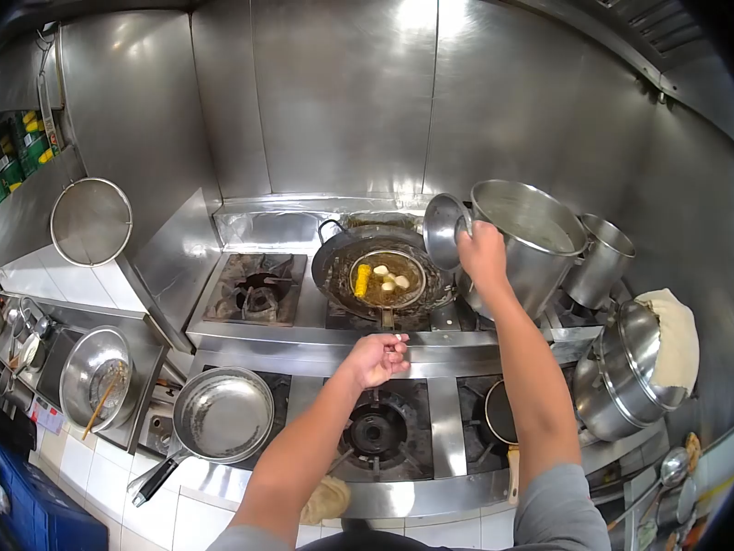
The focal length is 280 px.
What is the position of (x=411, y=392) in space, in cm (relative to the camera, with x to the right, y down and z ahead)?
(13.6, 34.4, 78.0)

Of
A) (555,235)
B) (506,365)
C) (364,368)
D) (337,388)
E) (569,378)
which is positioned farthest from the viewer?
(569,378)

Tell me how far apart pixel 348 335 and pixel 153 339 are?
0.660m

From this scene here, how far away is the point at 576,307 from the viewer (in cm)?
82.3

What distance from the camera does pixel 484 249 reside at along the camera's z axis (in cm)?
41.4

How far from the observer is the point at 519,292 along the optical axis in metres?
0.712

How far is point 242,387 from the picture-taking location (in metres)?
0.688

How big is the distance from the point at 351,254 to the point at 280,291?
26.8 cm

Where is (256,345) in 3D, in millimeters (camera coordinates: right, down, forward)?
(-348, 223, 830)

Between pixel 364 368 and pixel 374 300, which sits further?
pixel 374 300

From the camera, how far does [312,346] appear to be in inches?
34.00

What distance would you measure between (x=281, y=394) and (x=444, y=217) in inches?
25.13

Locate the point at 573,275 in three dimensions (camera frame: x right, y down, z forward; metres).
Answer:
(0.770, -0.005, 0.843)

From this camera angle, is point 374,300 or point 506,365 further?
point 374,300

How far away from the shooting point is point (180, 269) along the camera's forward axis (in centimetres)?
75.0

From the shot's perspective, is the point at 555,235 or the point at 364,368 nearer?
the point at 364,368

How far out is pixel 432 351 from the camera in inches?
32.31

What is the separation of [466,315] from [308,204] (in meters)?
0.658

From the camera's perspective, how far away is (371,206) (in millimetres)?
979

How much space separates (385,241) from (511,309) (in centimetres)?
60.3

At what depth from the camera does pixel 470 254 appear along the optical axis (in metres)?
0.433

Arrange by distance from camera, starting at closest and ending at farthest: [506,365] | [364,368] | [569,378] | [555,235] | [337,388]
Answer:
1. [506,365]
2. [337,388]
3. [364,368]
4. [555,235]
5. [569,378]

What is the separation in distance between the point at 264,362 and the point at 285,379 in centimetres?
9.7
